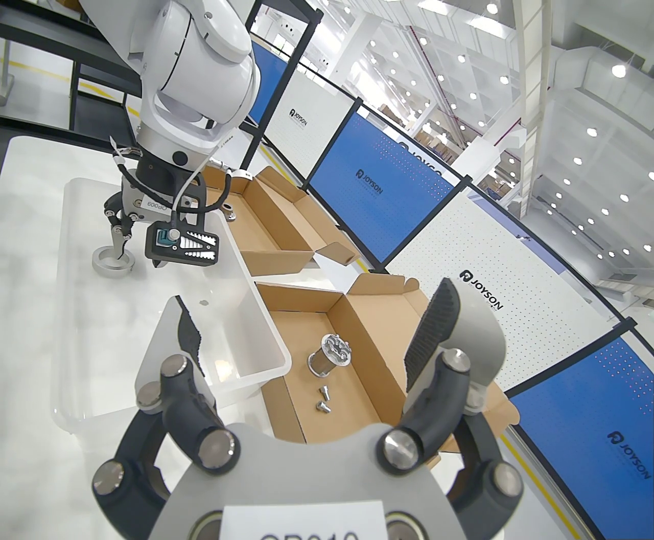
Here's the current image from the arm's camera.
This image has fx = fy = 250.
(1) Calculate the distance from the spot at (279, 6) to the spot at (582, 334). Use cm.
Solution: ~227.4 centimeters
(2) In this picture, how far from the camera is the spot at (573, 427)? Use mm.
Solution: ~1378 millimeters
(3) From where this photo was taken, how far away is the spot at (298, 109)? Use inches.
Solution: ~145.2 inches
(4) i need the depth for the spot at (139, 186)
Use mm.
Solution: ~249 millimeters
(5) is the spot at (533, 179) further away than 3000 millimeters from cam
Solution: Yes
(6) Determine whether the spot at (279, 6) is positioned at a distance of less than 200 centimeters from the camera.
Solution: Yes
